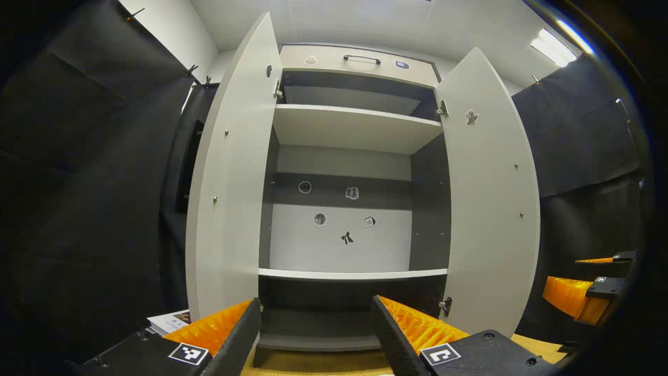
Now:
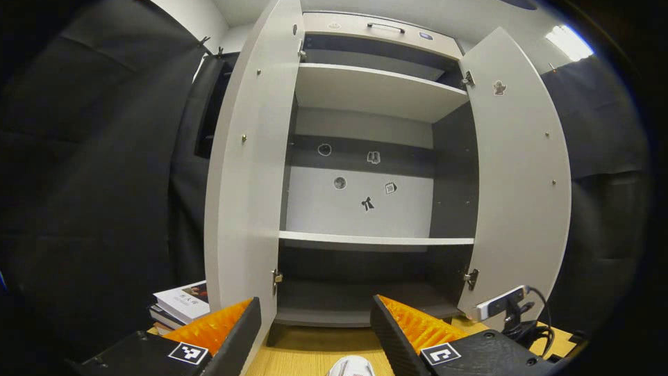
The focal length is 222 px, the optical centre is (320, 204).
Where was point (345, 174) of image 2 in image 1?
[325, 210]
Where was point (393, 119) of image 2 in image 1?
[370, 153]
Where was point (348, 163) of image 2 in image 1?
[328, 200]
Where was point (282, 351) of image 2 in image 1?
[266, 371]
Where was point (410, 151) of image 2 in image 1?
[387, 184]
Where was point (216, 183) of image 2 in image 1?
[193, 243]
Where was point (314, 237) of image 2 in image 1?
[290, 274]
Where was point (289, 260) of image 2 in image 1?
[272, 292]
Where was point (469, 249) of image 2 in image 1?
[443, 278]
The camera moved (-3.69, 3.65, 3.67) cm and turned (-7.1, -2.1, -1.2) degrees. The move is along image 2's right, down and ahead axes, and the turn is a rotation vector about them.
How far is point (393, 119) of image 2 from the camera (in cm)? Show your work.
In image 1: (370, 153)
Lens distortion: too large to triangulate
Depth ≈ 65.9 cm
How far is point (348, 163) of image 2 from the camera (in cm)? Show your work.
In image 1: (328, 200)
Lens distortion: too large to triangulate
Depth ≈ 66.9 cm
